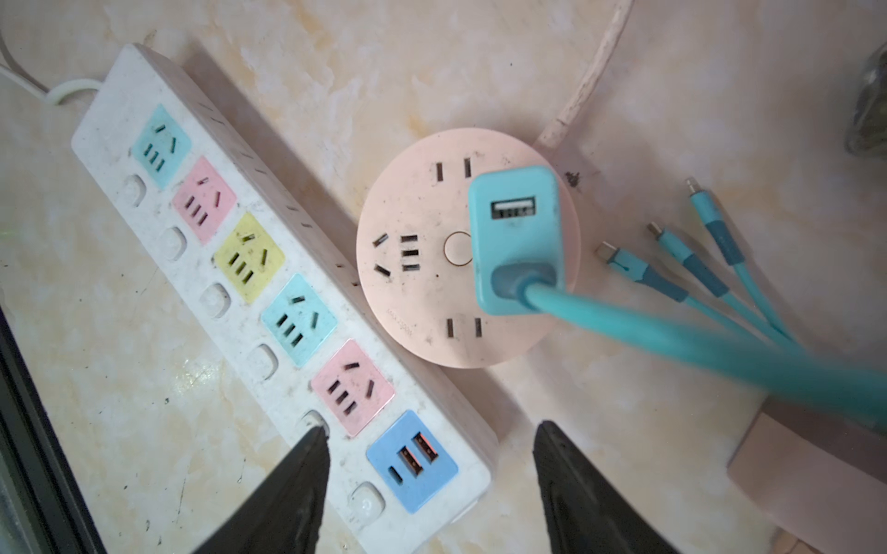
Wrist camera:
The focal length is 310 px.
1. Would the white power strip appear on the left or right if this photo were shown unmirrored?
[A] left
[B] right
[A] left
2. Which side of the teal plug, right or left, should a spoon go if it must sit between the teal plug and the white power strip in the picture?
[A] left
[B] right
[A] left
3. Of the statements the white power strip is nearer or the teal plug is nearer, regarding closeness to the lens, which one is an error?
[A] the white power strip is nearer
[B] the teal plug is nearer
[A] the white power strip is nearer
